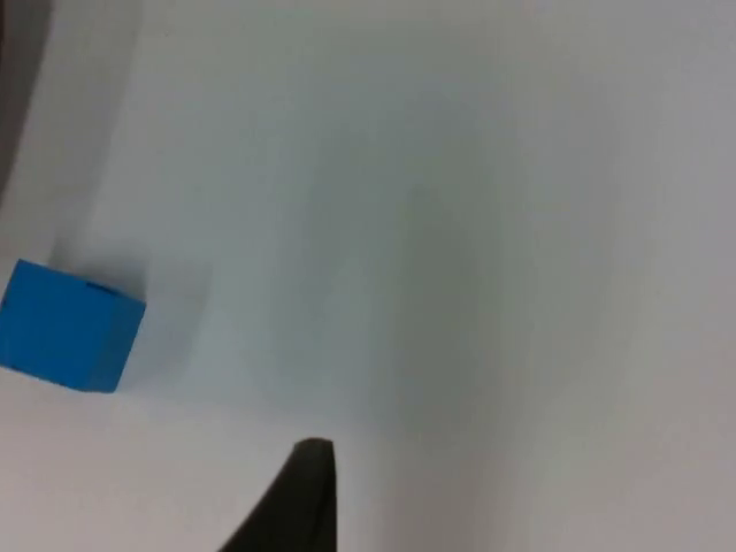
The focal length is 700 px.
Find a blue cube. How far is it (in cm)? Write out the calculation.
Location: (67, 327)
Opposite edges: (48, 379), (81, 279)
Size in the image = sqrt((81 - 48)^2 + (379 - 279)^2) = 105 px
Physical size ≈ 4.8 cm
Distance = focal length * physical size / size in the image = 700 * 4.8 / 105 = 32.0 cm
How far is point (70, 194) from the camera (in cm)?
38.8
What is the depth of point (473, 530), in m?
0.361
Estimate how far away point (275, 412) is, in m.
0.369
